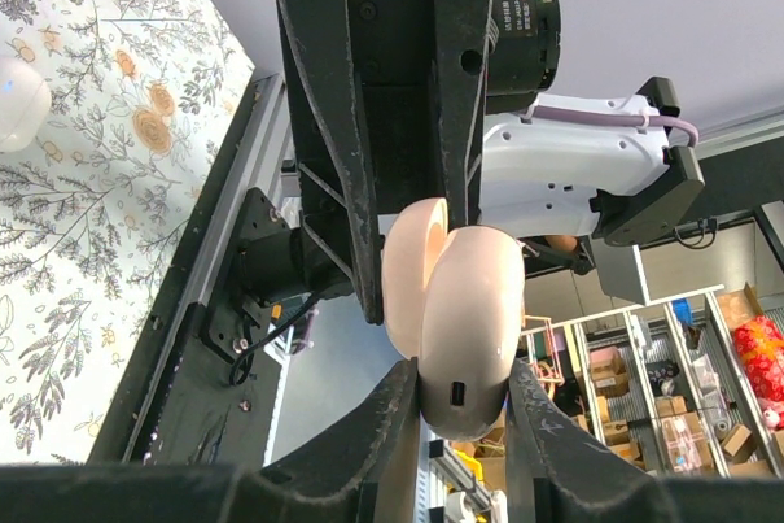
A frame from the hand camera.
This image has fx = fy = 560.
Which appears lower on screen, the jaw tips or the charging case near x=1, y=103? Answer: In the image, the jaw tips appear lower than the charging case near x=1, y=103.
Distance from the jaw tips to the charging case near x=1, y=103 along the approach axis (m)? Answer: Only counting the approach direction, the charging case near x=1, y=103 is forward of the fingertip plane by 0.215 m.
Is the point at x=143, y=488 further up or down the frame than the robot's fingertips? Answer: The point at x=143, y=488 is further down in the frame.
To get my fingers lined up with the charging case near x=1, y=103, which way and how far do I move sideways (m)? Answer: The arm's lateral step to align the jaws with the charging case near x=1, y=103 is 0.271 m left.
